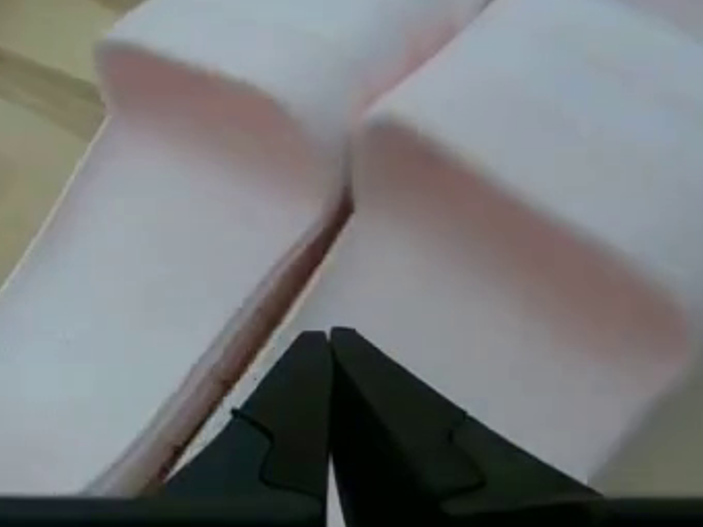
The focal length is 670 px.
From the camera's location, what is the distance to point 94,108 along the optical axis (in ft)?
0.853

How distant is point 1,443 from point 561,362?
0.162m

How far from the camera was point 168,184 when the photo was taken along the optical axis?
8.48 inches

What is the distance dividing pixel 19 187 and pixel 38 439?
0.363 ft

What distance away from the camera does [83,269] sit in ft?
0.693

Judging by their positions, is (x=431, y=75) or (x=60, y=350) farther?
(x=60, y=350)

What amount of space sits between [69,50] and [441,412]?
26.2 cm

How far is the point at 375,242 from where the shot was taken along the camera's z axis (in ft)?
0.667

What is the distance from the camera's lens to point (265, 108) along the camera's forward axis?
17.6 centimetres

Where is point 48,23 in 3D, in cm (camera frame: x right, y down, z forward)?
(-13.6, -10.8, 28.2)

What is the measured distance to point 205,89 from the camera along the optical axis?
0.185 m

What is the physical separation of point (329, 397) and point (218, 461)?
0.066ft

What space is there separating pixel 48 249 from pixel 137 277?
0.037 metres

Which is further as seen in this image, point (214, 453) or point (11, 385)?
point (11, 385)

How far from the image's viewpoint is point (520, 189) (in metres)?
0.154

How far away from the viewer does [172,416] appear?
190 mm

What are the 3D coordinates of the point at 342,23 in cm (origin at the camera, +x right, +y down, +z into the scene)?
(-0.3, -6.6, 18.4)

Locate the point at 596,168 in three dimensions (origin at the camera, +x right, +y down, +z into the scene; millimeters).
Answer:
(53, -21, 155)

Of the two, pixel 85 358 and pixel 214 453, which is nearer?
pixel 214 453

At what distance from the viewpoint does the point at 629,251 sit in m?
0.148

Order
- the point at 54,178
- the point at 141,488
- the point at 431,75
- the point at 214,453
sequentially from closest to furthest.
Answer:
the point at 214,453, the point at 431,75, the point at 141,488, the point at 54,178

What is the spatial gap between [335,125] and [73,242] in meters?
0.101

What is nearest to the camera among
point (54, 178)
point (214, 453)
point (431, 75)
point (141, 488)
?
point (214, 453)
